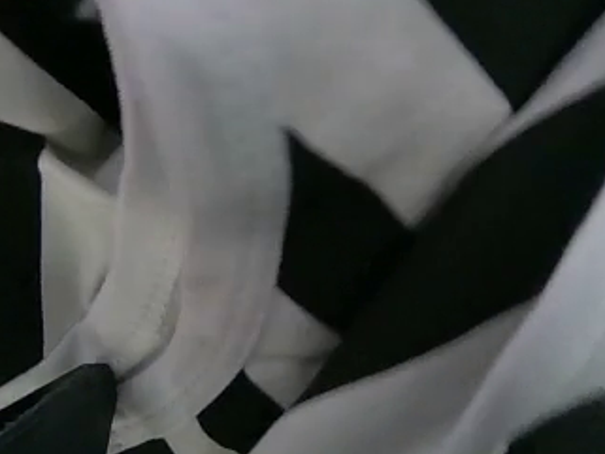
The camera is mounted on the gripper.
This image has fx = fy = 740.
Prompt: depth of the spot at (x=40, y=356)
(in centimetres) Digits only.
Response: 13.3

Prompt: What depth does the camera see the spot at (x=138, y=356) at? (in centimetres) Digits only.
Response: 12.8

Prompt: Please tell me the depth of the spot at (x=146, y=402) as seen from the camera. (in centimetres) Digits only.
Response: 13.0

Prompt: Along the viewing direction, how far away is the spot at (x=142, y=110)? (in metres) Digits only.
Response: 0.102

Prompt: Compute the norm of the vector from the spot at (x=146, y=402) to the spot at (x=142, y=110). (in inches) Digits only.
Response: 2.2

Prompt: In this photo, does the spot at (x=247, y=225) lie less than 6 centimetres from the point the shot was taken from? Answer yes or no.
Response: no

